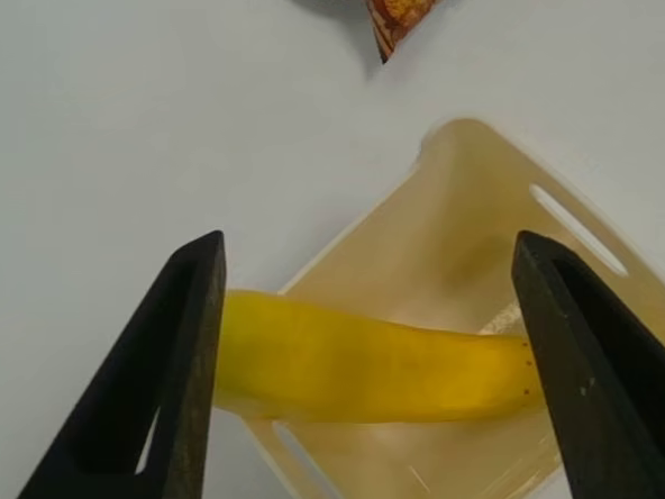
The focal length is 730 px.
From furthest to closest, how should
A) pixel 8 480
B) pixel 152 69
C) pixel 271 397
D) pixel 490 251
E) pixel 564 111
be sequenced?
pixel 152 69 > pixel 8 480 > pixel 564 111 > pixel 490 251 > pixel 271 397

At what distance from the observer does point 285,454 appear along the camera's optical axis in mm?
217

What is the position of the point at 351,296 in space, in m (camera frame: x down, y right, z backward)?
(0.018, 0.007, -0.275)

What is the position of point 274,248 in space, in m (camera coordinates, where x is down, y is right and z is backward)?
(0.000, -0.030, -0.369)

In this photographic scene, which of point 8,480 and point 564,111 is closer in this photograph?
point 564,111

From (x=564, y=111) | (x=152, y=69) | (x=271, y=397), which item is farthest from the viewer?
(x=152, y=69)

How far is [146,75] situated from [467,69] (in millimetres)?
183

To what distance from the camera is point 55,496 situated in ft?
0.263

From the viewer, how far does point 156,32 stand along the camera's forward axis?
1.386ft

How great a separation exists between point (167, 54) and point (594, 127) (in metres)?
0.236

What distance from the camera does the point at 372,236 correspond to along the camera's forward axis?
0.853ft

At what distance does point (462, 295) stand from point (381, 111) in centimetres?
11.2

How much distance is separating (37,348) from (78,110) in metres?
0.141

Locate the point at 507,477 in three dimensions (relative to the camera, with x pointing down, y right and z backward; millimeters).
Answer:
(95, 73, -302)

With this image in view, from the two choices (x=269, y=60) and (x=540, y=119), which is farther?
(x=269, y=60)

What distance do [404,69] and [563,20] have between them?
0.257ft

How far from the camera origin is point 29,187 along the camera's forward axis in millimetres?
424

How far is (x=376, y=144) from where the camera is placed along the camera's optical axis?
1.203 feet

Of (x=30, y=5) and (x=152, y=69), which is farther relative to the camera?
(x=30, y=5)

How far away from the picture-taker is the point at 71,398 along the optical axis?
0.383 metres

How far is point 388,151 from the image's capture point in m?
0.364

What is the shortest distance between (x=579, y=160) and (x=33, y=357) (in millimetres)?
303

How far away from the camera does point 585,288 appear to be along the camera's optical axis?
11.6cm
